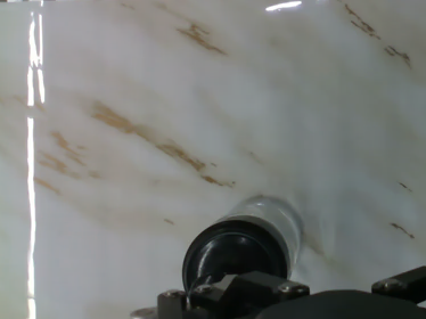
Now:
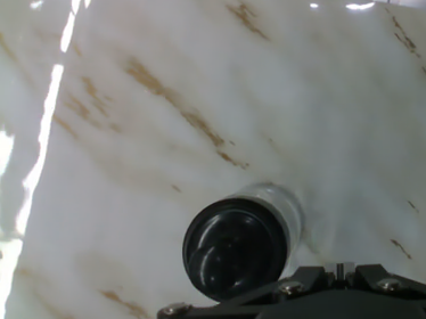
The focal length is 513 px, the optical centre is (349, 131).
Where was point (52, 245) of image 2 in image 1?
[61, 303]
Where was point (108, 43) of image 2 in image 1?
[68, 93]
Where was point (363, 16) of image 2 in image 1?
[316, 10]
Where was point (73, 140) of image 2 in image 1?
[56, 197]
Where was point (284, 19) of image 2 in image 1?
[237, 31]
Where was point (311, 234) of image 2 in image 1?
[311, 235]
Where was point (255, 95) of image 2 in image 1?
[226, 112]
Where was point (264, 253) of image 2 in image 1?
[264, 269]
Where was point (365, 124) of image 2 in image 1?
[340, 117]
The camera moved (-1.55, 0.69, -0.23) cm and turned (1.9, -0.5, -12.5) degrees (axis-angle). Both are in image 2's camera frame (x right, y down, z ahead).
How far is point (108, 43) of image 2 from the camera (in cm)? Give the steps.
Same point in image 1: (68, 93)
Lens distortion: small
With the camera's turn undone = (68, 93) rotated by (-1.9, 0.5, 12.5) degrees = (88, 51)
Disparity in x = 88 - 108 = -20 px
Pixels from centre = 88 - 349 = -261 px
Depth = (focal length × move right - pixels from centre × move ahead) / disparity = (513 × (-1.55) - (-261) × (-0.23)) / (-20) = (-795.15 - 60.03) / (-20) = -855.18 / (-20) = 42.8 cm
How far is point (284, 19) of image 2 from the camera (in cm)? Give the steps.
Same point in image 1: (237, 31)
Lens distortion: small
With the camera's turn undone = (237, 31) rotated by (-1.9, 0.5, 12.5) degrees = (265, 27)
Disparity in x = 265 - 284 = -19 px
Pixels from centre = 265 - 349 = -84 px
Depth = (focal length × move right - pixels from centre × move ahead) / disparity = (513 × (-1.55) - (-84) × (-0.23)) / (-19) = (-795.15 - 19.32) / (-19) = -814.47 / (-19) = 42.9 cm
